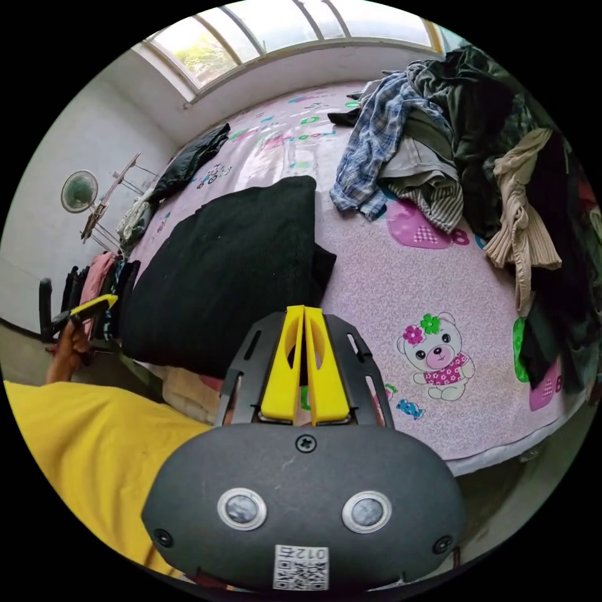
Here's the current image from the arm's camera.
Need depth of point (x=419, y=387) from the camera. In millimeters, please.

~237mm

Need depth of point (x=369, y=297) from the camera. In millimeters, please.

~309mm

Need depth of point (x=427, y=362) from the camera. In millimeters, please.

~245mm

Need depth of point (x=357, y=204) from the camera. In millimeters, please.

~350mm

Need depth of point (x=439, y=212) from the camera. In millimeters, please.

~277mm

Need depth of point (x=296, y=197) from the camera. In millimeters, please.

~330mm

